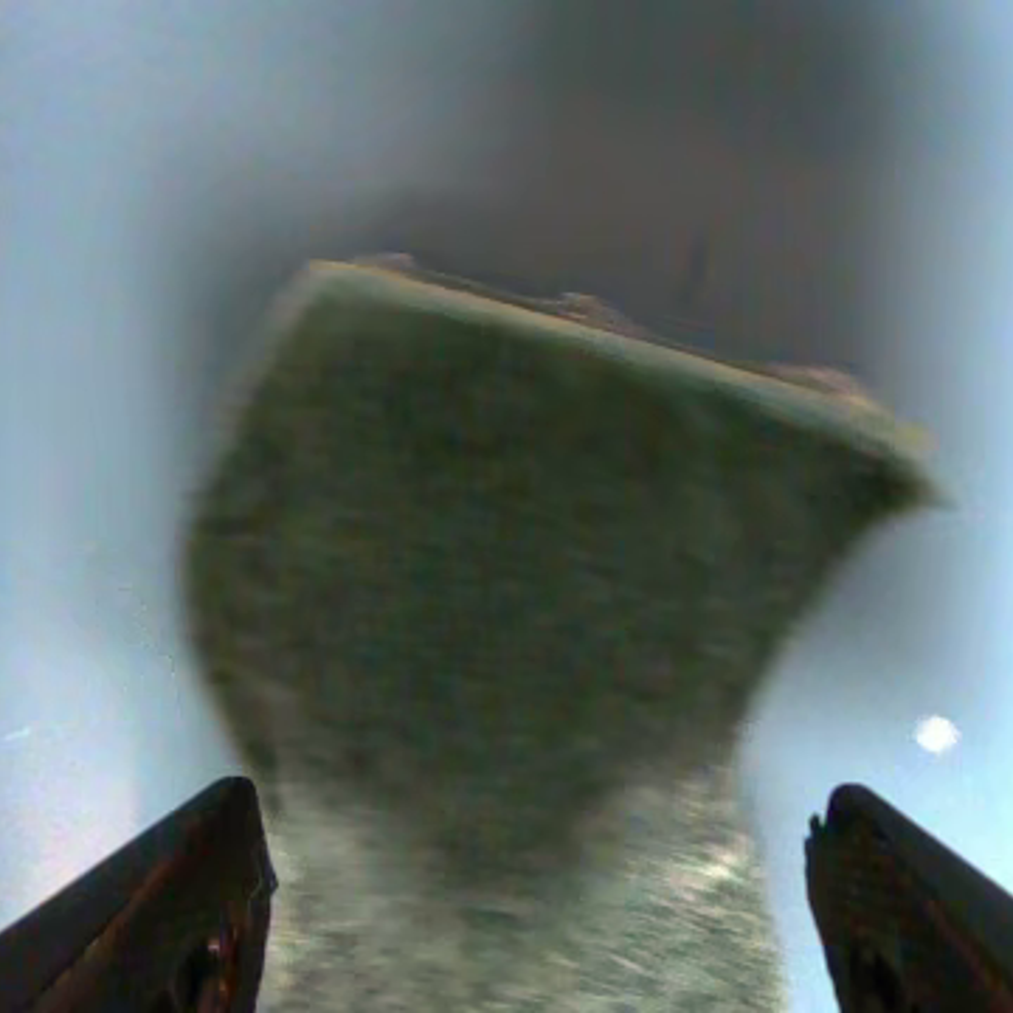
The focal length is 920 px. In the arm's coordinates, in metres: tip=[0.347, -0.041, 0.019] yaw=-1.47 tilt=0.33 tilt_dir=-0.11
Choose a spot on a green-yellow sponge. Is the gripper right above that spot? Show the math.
Green-yellow sponge: at (536, 589)
Where the gripper would land: (531, 816)
Gap right in the image ≈ 0.001 m
Gap up in the image ≈ 0.025 m
Image right, in the arm's axes = (cos(yaw), sin(yaw)) = (cos(-1.47), sin(-1.47)) = (0.101, -0.995)
Image up, in the arm's axes = (-sin(yaw), cos(yaw)) = (0.995, 0.101)
Move = gap right * image right + gap up * image up = 0.001 * (0.101, -0.995) + 0.025 * (0.995, 0.101) = (0.025, 0.002) m
Goal = tip + move = (0.347, -0.041) + (0.025, 0.002) = (0.372, -0.039) m
Length of the move = sqrt(0.025^2 + 0.002^2) = 0.025 m
Lined up (within 0.02 m)? 0.025 >= 0.02, so no
